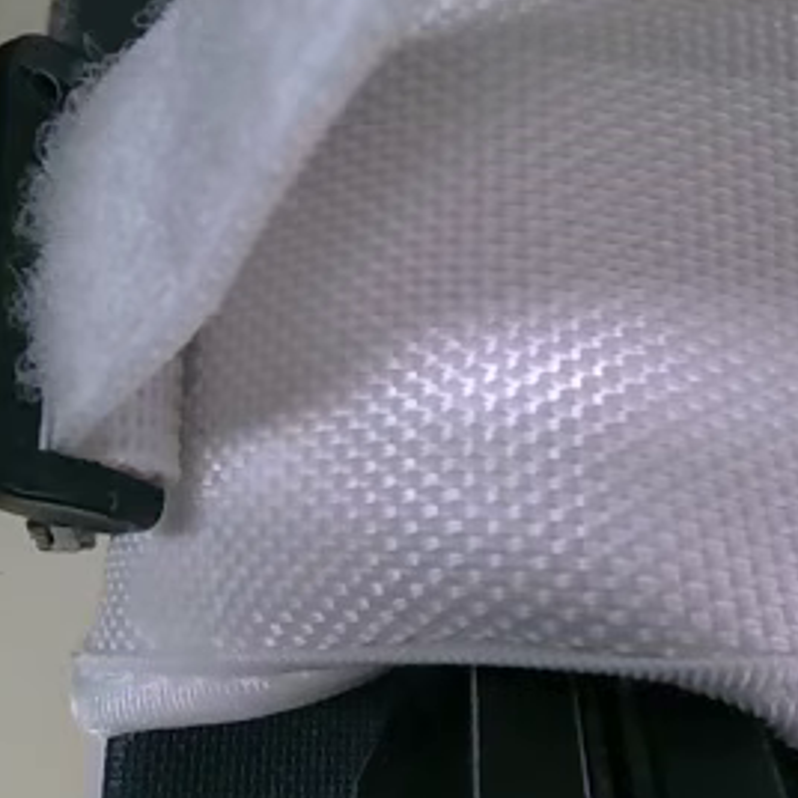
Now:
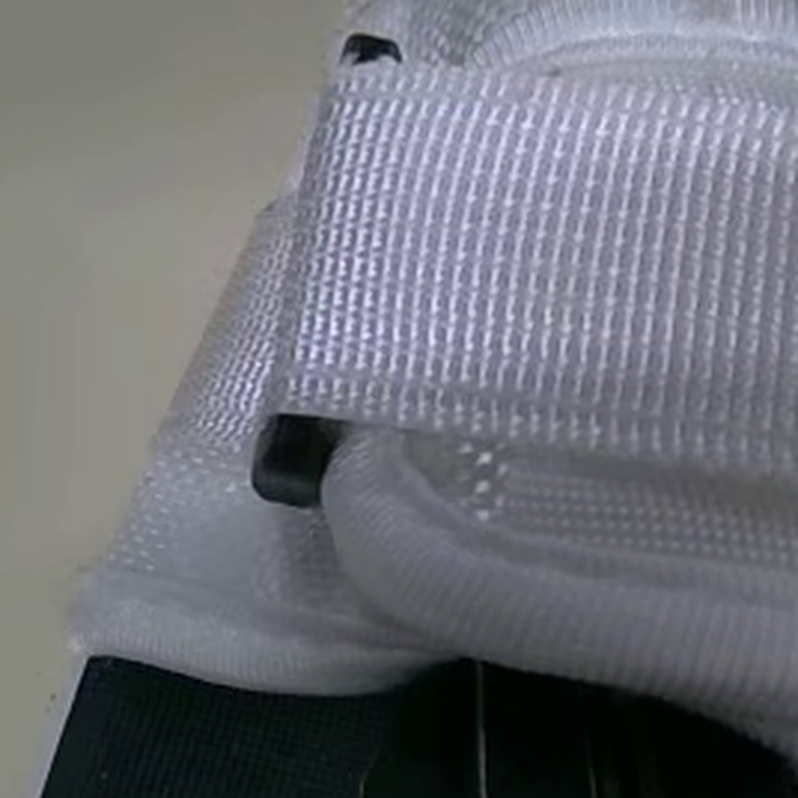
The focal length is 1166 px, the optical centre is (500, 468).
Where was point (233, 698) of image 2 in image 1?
on the gripper
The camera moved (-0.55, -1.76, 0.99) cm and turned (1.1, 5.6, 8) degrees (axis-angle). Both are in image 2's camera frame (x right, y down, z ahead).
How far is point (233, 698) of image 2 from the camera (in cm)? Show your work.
Same point in image 1: it moves with the camera, so can't triangulate
Depth by eye ≈ 8.9 cm
